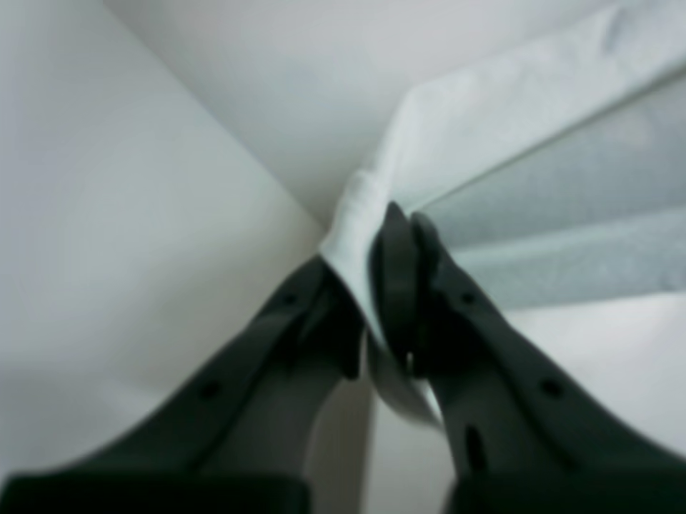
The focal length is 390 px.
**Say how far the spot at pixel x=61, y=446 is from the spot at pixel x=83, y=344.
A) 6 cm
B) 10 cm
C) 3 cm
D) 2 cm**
B)

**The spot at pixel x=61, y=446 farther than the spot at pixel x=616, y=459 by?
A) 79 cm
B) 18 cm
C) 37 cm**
C)

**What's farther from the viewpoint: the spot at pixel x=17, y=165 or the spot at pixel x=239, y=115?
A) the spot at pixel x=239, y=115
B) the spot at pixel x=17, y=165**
A)

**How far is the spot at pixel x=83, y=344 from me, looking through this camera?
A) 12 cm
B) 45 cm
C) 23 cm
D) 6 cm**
B)

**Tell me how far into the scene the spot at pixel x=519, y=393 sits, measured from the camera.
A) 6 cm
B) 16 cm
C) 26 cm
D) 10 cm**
A)

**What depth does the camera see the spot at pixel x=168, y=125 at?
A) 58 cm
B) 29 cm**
A)

